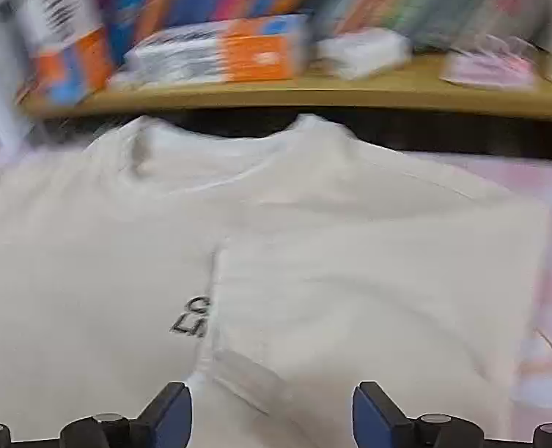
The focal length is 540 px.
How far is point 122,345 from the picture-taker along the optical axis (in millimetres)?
284

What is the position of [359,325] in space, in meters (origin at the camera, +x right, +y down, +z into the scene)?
(0.041, 0.049, 0.263)

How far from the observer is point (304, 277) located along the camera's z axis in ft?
0.972

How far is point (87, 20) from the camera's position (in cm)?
47.5

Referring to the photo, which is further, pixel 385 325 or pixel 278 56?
pixel 278 56

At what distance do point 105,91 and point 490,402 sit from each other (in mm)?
434

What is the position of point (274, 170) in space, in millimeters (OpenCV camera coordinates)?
(-1, -36, 375)

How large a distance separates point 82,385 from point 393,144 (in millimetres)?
272

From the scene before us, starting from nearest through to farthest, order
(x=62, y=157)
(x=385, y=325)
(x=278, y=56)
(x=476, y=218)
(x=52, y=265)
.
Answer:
(x=385, y=325) < (x=476, y=218) < (x=52, y=265) < (x=278, y=56) < (x=62, y=157)

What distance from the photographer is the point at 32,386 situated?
271 millimetres

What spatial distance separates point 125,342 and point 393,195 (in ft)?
0.613

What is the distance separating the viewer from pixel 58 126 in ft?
1.851

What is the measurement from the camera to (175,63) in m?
0.450

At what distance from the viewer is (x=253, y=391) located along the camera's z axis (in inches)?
9.62

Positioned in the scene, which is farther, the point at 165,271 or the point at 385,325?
the point at 165,271

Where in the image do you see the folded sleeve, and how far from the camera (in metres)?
[375,304], 0.272 metres

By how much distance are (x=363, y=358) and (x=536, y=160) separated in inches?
8.43

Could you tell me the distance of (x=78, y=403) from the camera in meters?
0.256

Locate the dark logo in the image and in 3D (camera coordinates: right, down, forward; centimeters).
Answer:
[190, 315], at (-4.6, 4.9, 29.1)
